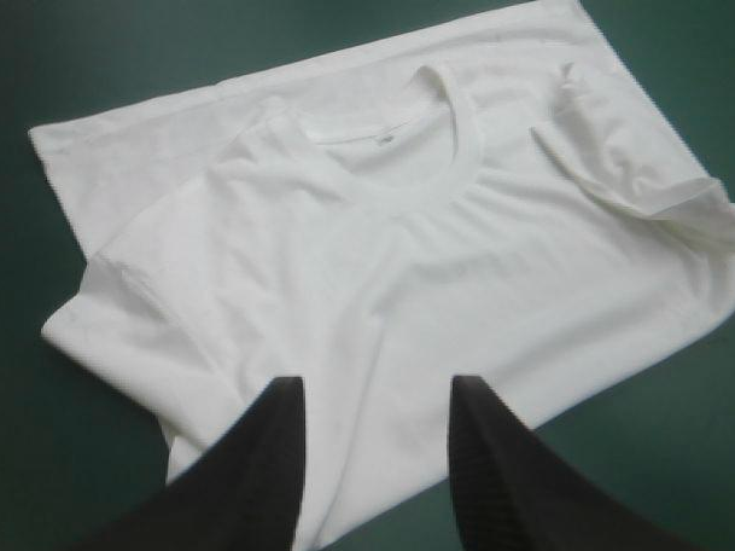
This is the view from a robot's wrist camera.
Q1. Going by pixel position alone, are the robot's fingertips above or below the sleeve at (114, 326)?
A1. In the image, the robot's fingertips are below the sleeve at (114, 326).

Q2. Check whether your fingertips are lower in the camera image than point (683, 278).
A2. Yes.

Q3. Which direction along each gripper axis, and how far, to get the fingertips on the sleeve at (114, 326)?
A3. Move 16.9 cm left, 10.6 cm down and 24.8 cm forward.

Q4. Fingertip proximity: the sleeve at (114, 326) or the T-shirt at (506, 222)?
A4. The sleeve is the closer one.

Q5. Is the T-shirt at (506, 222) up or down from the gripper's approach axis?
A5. Go down.

